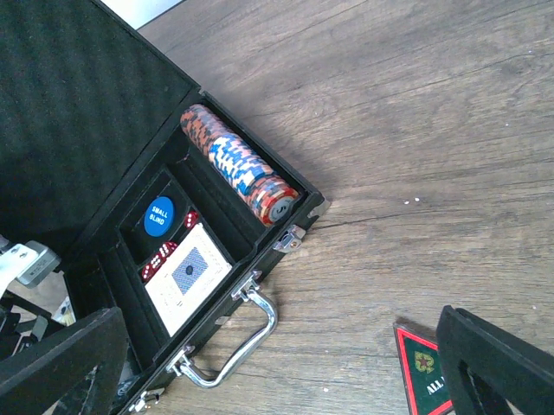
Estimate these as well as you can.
(1) how far to strafe and how far to raise or lower to aim at the red-black triangle
Solution: right: 9.4 centimeters, then down: 12.5 centimeters
(2) how much further does the gripper need to advance to be level with the silver handle
Solution: 13.5 centimeters
(3) How far does the TCP still need to travel forward to reach the level of the red-black triangle?
Solution: 7.0 centimeters
(4) Still short of the silver latch at (291, 241) after the jaws advance 28 centimeters straight ahead?
Solution: no
(5) Which way must you shift to be aligned with the silver handle: left or right?
Solution: left
(6) Side offset from my fingertips to the silver latch at (291, 241)?
Solution: right: 0.9 centimeters
(7) From the tips of the fingers, how far is it to the blue disc?
Solution: 33.1 centimeters
